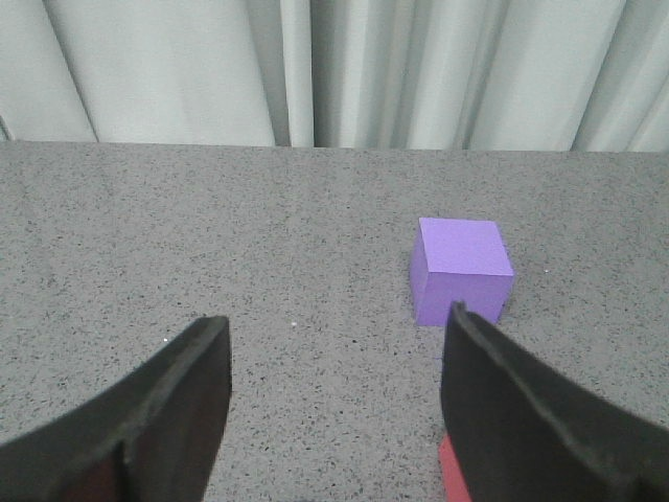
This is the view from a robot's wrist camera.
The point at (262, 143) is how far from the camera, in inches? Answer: around 23.2 in
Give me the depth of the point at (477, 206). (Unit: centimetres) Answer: around 52.1 cm
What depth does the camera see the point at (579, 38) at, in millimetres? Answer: around 525 mm
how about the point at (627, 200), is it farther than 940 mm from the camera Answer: no
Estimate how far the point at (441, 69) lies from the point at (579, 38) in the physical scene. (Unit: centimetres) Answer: around 13.9 cm
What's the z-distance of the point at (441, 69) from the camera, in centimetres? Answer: around 54.7 cm
